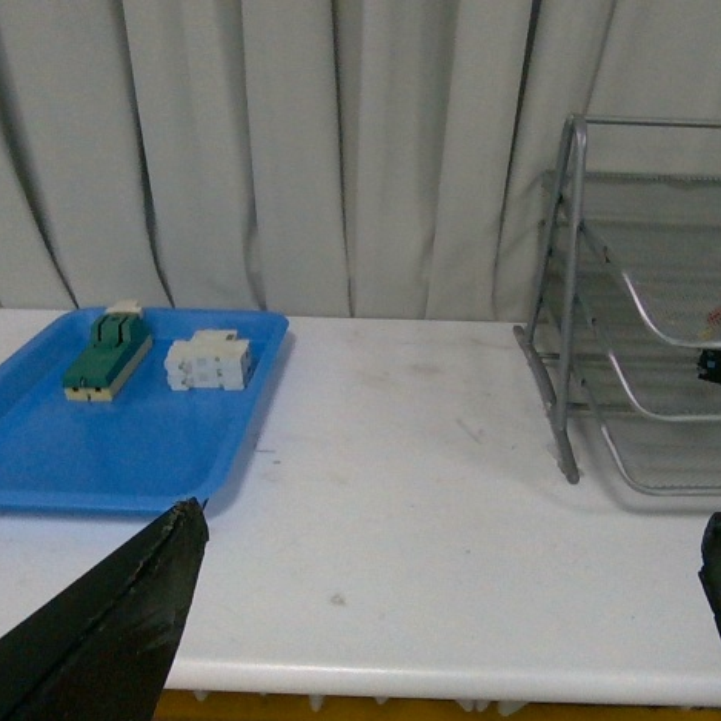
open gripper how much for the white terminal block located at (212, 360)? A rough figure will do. Probably around 0.08 m.
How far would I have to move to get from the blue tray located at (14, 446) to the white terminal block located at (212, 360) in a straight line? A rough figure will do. Estimated: 0.19 m.
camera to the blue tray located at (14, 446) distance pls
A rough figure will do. Roughly 0.53 m.
